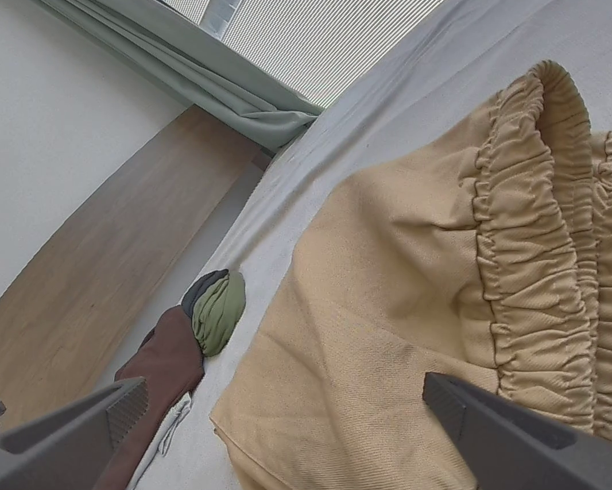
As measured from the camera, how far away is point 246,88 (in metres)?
1.107

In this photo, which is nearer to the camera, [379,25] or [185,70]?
[379,25]

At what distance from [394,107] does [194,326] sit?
45.5 cm

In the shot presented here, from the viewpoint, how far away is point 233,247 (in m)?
0.745

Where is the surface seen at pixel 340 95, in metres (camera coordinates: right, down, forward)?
(0.131, -0.546, 1.018)

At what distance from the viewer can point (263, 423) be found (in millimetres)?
141

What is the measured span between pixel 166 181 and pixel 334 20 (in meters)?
0.861

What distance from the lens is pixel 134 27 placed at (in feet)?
3.148

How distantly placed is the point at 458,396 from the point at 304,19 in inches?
47.24

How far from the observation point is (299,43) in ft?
3.241

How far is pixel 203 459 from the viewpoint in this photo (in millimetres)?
232

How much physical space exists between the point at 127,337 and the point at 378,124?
90.0 cm

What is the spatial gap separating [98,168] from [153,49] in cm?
56.2

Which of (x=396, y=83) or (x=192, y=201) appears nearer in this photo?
(x=396, y=83)

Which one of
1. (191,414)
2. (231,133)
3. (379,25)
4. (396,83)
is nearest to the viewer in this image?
(191,414)

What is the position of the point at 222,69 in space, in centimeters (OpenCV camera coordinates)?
(-33.2, -71.0, 106.1)

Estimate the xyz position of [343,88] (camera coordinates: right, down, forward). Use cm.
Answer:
(15.6, -61.8, 108.8)

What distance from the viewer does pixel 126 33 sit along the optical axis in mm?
959

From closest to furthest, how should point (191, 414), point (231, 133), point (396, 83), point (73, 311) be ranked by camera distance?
1. point (191, 414)
2. point (396, 83)
3. point (73, 311)
4. point (231, 133)

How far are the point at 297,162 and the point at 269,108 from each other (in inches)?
19.83

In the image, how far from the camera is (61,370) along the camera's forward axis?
0.654 m

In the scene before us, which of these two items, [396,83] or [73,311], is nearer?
[396,83]

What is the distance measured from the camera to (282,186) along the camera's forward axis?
0.727m
